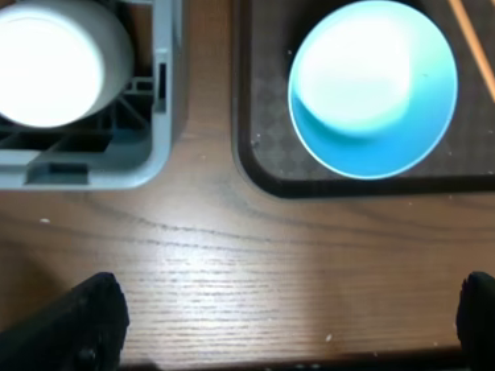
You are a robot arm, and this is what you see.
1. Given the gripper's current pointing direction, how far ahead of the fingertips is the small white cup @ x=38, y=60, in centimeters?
11.9 centimeters
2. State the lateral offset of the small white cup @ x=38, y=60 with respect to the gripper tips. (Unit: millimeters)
Left by 111 millimeters
